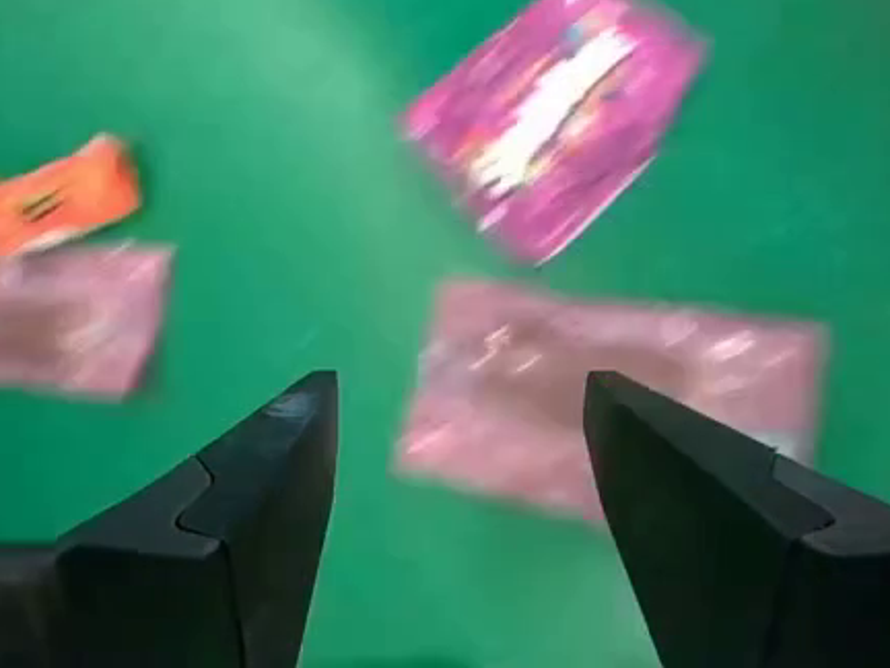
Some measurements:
The span of the magenta packet at (553, 112) from edge to edge is 3.3 inches.
Measured point to point, the pale packet at (526, 384) and the magenta packet at (553, 112) are 3.3 inches apart.
Looking through the camera, the pale packet at (526, 384) is about 8.0 inches away.
